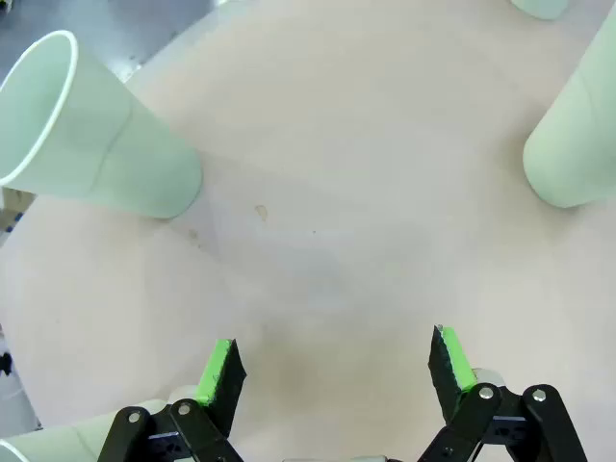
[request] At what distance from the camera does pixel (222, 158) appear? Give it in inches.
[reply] 10.8 inches
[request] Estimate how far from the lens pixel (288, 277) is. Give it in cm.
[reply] 25.1 centimeters
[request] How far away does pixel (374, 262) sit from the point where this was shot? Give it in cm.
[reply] 24.1 centimeters
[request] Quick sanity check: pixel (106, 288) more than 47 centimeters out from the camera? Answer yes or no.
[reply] No
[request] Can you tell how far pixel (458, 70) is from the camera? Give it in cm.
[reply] 24.9 centimeters
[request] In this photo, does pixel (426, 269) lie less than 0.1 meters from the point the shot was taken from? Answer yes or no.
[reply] No
